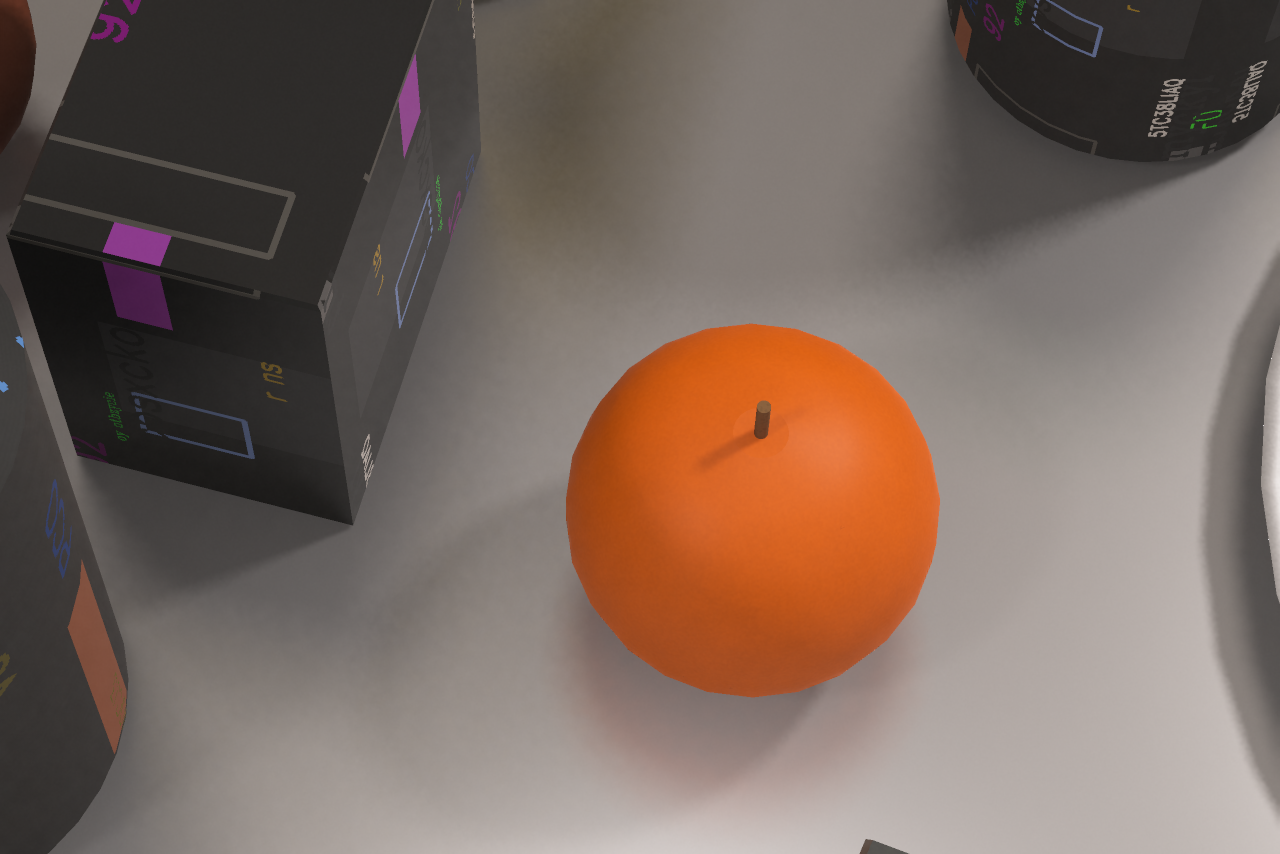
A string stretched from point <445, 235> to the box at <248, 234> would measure 10 centimeters.
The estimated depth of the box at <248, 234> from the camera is 55 centimeters.
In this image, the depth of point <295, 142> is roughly 56 centimeters.
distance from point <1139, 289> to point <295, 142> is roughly 19 centimeters
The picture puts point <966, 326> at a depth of 64 centimeters.
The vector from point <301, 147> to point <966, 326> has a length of 16 centimeters.
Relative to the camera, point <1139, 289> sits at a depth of 65 centimeters.
